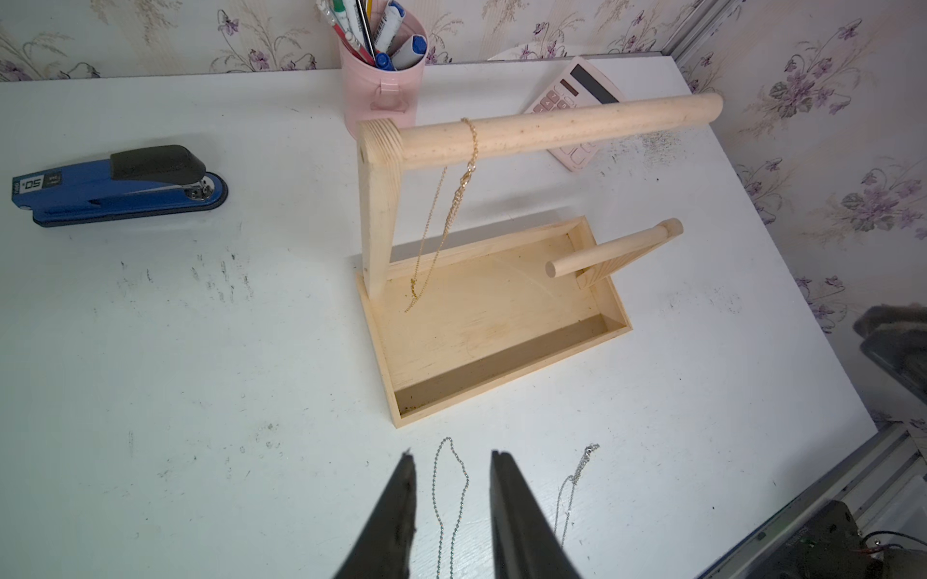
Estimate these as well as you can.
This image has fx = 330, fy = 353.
[request] How big a vertical shift, in the end effector's frame, aims the gripper at the blue stapler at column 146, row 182? (in centimetres) Reply in plain English.
[reply] Move 3 cm up.
[request] How big a vertical shift, in the end effector's frame, aims the gripper at the pink pen cup? (in centimetres) Reply in plain English.
[reply] Move 10 cm up.
[request] Which way must you shift to be aligned with the pink pen cup: left or right? Reply in plain English.
[reply] Should be left.
[request] distance from camera to the pink pen cup? (in centimetres) Reply in plain English.
[reply] That's 33 cm.
[request] Relative to my gripper, is the blue stapler on the left or the right? Reply in plain English.
[reply] Left!
